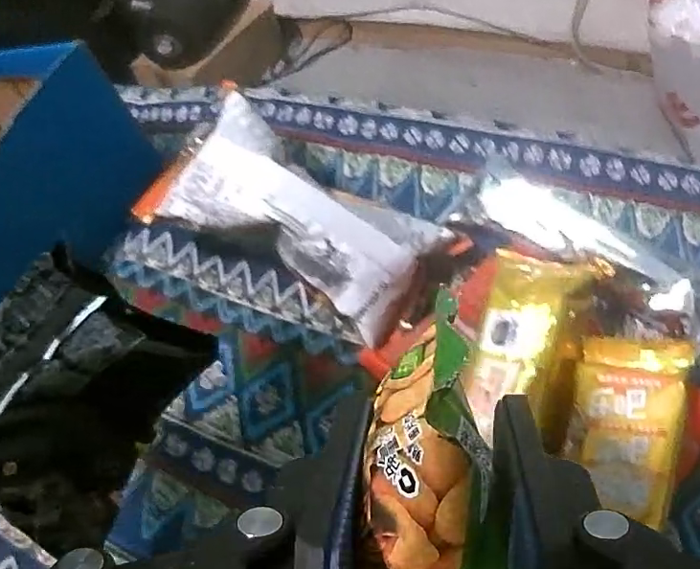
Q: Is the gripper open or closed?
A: Its jaws are apart, with a packet between them.
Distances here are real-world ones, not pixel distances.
Q: Determine the distance from point 555,89 to point 681,235. Round it.
A: 25 in.
Q: Say the depth of point 555,89. Round it.
A: 33 in.
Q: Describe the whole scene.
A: A blue patterned cloth is spread out with packets in white, gold, black, and green and orange lying around on it. Part of a blue box is at the left, and a cable runs along the back. The dark jaws of a gripper reach in from the bottom.
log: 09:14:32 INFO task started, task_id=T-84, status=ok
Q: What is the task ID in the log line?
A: The task ID is T-84.
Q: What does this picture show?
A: It shows several shiny packets lying on a patterned cloth, seen from just behind a dark gripper.
Q: How much distance lies between the black packet located at 47,336 and the yellow packet located at 627,422, point to point? Round it.
A: 8 in.
Q: nearer the camera? point 260,327 or the yellow packet located at 627,422
A: The yellow packet located at 627,422.
